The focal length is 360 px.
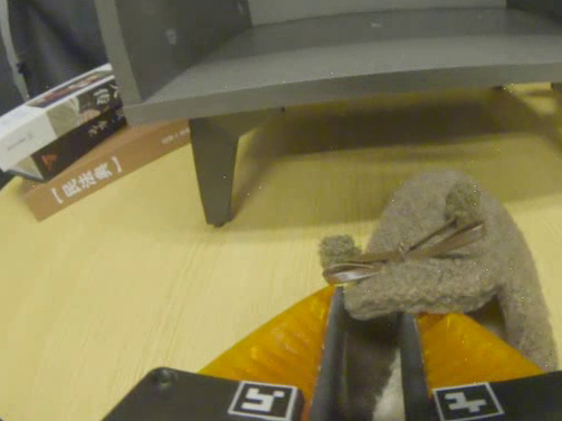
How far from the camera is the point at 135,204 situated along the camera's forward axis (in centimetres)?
37.2

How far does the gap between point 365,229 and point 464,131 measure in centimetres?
18.0

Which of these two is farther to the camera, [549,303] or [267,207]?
[267,207]

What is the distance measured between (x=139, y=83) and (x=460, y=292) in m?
0.227

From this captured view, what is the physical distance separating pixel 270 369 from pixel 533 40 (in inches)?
11.04

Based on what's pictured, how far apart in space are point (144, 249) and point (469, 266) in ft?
0.878

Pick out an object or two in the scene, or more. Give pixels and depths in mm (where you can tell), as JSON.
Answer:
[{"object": "wooden table", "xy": [112, 289], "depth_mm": 275}, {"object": "grey shoe cabinet", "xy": [368, 59], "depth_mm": 198}, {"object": "grey fuzzy shoe", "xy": [447, 257]}]

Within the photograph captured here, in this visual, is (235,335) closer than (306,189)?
Yes

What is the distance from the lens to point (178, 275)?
276 mm

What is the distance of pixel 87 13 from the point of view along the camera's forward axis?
1.969 feet

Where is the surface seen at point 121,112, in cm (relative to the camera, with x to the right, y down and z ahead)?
(-22.7, -13.9, 44.4)

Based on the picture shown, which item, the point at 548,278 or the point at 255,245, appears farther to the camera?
the point at 255,245

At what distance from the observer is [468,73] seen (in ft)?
0.534

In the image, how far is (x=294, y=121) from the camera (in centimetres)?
43.6

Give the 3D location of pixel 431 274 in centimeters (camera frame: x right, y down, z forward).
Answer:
(6.0, 3.2, 13.8)

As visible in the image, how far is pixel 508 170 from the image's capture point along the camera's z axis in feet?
0.871

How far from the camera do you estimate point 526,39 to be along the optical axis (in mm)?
187

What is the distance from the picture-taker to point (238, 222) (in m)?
0.309
